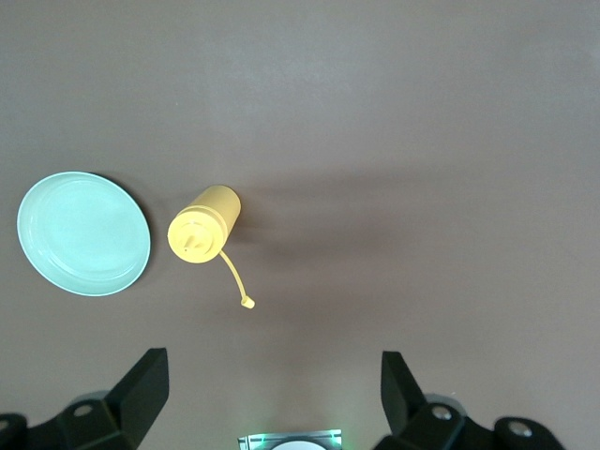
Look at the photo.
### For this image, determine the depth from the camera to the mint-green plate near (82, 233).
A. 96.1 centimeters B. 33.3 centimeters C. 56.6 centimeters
C

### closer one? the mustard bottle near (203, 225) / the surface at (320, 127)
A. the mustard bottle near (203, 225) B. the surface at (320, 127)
A

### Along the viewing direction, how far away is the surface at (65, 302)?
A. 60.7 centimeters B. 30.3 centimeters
A

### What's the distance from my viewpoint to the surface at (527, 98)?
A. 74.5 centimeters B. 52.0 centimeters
B

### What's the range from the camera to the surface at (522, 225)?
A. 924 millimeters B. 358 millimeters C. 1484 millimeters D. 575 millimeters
D

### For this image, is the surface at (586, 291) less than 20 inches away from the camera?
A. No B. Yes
A

